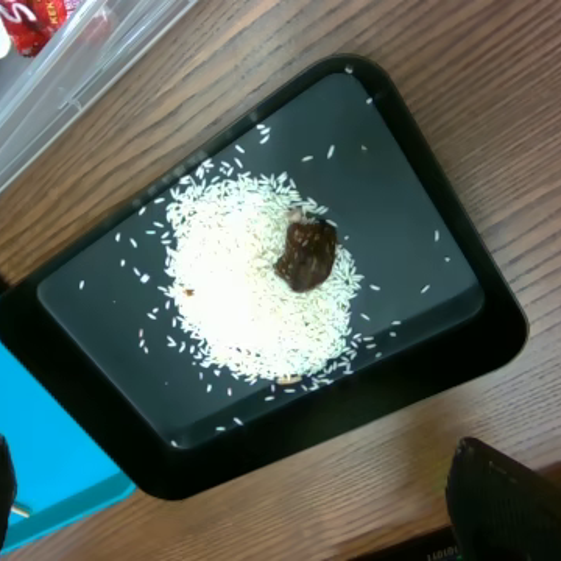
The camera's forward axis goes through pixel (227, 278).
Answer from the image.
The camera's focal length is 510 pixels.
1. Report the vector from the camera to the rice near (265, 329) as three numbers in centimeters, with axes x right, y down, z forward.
(2.5, 3.3, 33.0)
